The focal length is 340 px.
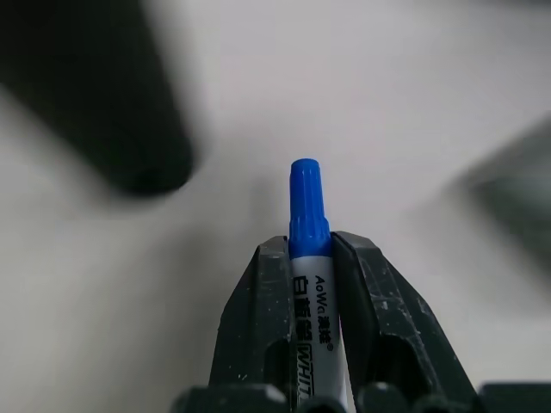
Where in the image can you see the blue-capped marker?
(310, 258)

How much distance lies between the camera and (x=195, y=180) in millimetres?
167

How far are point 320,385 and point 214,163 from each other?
11.8 centimetres

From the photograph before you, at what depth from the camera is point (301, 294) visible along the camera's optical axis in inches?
3.58

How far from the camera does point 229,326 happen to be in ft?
0.216

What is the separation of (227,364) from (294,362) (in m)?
0.014

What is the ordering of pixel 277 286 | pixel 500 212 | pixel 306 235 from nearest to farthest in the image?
pixel 277 286
pixel 306 235
pixel 500 212

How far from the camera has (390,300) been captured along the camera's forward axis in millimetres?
67

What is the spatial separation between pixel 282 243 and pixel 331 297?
0.063 feet

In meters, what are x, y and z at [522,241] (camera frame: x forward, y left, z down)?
(0.145, -0.106, 0.014)

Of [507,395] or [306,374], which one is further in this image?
[306,374]

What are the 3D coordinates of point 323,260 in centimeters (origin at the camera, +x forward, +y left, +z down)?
(9.5, -1.3, 1.5)

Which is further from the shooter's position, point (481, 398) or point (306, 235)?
point (306, 235)

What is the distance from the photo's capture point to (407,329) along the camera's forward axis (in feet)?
0.205

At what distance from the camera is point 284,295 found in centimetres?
7.0

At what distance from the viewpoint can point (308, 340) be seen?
0.281 ft

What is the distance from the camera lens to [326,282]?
91 millimetres

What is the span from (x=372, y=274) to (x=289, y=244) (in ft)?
0.107
